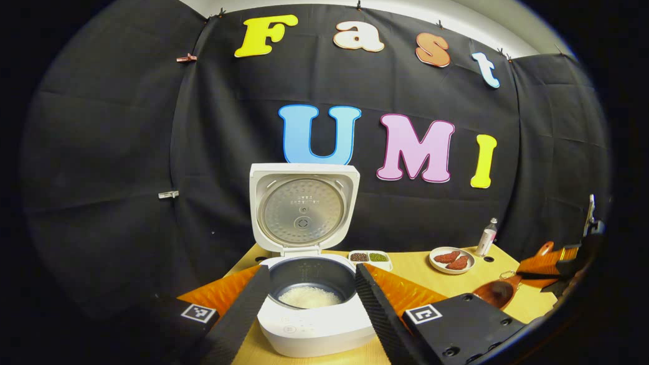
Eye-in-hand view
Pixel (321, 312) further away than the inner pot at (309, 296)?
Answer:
no
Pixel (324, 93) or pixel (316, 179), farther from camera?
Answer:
pixel (324, 93)
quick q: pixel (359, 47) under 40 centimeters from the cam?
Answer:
no
